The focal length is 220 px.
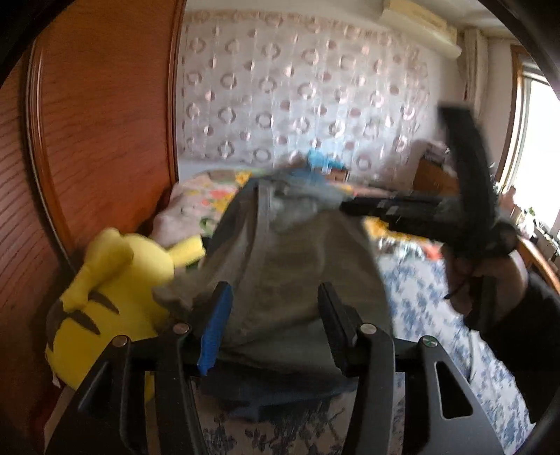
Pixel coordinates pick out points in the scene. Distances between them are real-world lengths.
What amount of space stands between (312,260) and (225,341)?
3.61 inches

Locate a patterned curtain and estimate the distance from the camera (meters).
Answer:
(298, 105), 1.576 meters

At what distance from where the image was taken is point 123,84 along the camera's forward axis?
421 millimetres

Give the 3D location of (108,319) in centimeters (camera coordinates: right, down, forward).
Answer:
(-25.7, 12.9, 24.3)

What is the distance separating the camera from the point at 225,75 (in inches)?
55.32

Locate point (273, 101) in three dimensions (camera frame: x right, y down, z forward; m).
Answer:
(-0.007, -1.122, 1.555)

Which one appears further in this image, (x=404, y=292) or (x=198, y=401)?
(x=404, y=292)

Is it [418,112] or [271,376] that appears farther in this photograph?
[418,112]

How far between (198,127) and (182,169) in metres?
0.45

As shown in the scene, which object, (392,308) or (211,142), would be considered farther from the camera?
(211,142)

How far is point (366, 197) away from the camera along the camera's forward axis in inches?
7.88

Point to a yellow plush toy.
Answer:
[116, 287]

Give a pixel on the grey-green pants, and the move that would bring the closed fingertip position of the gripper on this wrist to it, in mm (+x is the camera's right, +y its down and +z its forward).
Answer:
[291, 259], offset (13, -16, 41)

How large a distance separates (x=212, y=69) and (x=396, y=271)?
193.9cm

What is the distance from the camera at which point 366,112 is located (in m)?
1.56

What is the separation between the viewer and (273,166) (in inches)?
74.50

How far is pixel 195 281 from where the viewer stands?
135mm

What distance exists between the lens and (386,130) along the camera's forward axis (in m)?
1.62

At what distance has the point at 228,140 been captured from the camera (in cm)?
175.6

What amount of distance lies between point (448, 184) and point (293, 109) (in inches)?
58.82
